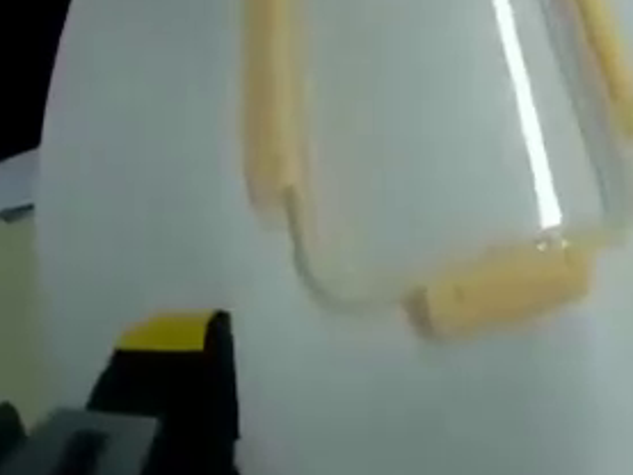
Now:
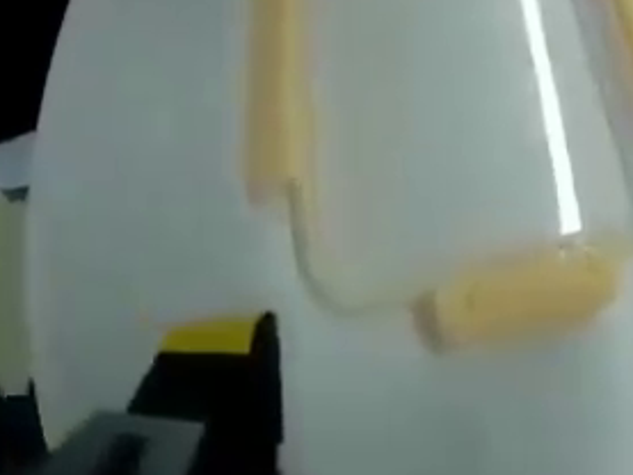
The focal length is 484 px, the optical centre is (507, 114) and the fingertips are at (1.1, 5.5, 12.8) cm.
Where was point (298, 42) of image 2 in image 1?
[287, 58]
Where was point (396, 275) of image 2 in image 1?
[389, 273]
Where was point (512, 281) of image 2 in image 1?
[495, 275]
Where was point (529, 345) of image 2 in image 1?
[513, 335]
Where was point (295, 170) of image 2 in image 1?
[291, 177]
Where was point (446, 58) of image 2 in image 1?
[428, 72]
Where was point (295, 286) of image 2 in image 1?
[294, 286]
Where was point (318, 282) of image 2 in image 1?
[318, 281]
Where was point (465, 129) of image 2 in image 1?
[447, 136]
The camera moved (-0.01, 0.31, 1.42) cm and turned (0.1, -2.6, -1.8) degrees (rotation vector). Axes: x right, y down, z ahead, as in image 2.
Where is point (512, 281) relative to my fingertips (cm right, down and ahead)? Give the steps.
Same point in image 1: (495, 275)
Lens distortion: small
Corrected for the turn = (495, 275) rotated by (-0.1, 2.6, 1.8) degrees = (512, 276)
Parallax in y = 276 - 281 = -5 px, too small to triangulate
Depth by eye ≈ 15.7 cm
Right of the camera ≈ 0.2 cm
Down from the camera ≈ 5.7 cm
Offset = (right, down, depth) - fingertips = (0.2, 5.7, 15.7) - (1.1, 5.5, 12.8) = (-0.9, 0.2, 2.9) cm
Is that point where the fingertips would close? no
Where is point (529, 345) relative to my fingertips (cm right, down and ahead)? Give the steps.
Same point in image 1: (513, 335)
Lens distortion: too large to triangulate
Depth by eye ≈ 15.0 cm
Right of the camera ≈ 0.7 cm
Down from the camera ≈ 7.9 cm
Offset = (right, down, depth) - fingertips = (0.7, 7.9, 15.0) - (1.1, 5.5, 12.8) = (-0.4, 2.4, 2.2) cm
Is that point where the fingertips would close? no
